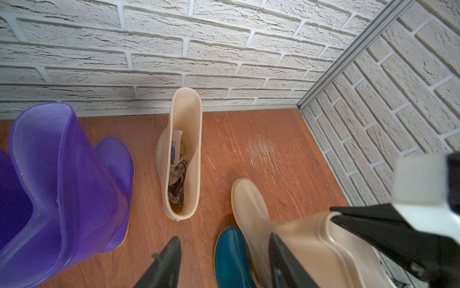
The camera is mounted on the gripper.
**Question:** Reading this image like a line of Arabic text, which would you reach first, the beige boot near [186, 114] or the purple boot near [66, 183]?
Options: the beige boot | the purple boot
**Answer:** the beige boot

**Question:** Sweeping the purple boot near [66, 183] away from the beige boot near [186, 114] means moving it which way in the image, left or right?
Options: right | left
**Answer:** left

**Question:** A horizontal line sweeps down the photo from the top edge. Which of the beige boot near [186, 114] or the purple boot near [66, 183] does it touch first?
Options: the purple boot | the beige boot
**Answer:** the beige boot

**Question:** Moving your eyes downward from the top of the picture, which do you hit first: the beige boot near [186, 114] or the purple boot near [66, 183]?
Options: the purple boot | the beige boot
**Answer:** the beige boot

